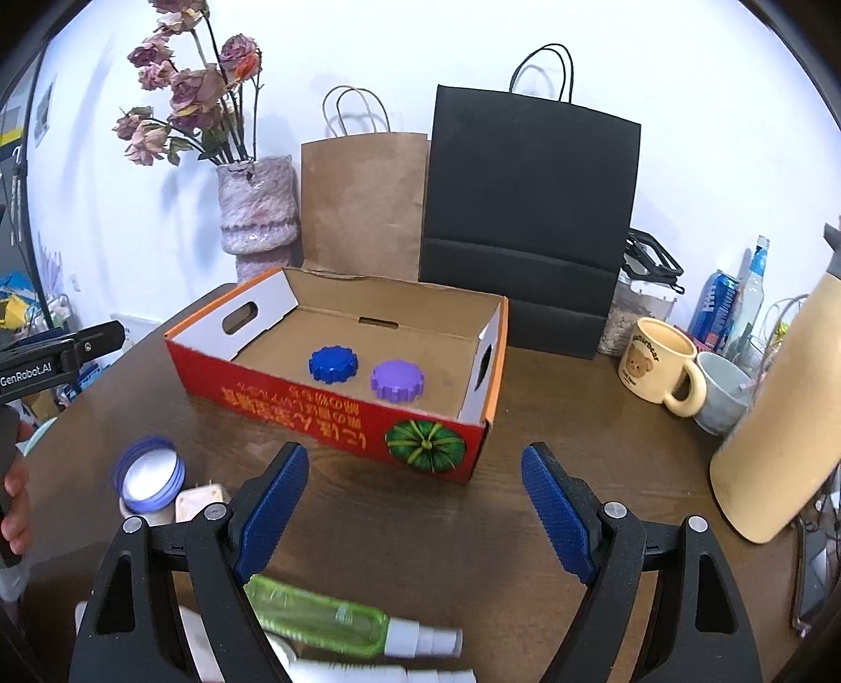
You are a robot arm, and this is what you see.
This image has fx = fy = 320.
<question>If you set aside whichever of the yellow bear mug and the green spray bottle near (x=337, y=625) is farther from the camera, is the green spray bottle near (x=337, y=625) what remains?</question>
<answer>yes</answer>
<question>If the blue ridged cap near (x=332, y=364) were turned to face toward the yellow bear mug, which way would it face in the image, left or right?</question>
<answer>right</answer>
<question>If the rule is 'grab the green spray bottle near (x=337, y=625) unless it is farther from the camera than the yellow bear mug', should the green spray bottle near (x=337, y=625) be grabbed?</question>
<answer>yes</answer>
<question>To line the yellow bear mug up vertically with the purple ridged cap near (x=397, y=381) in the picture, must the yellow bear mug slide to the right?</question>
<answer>no</answer>
